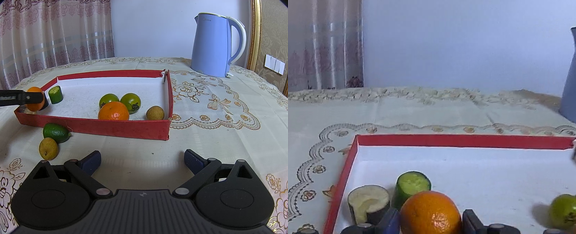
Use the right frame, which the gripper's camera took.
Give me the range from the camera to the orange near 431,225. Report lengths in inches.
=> 5.0 in
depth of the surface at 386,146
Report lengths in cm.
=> 30.8 cm
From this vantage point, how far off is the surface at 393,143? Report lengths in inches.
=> 12.2 in
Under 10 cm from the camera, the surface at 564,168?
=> no
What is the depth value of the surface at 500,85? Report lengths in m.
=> 1.153 m
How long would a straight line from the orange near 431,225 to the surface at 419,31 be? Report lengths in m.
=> 1.138 m
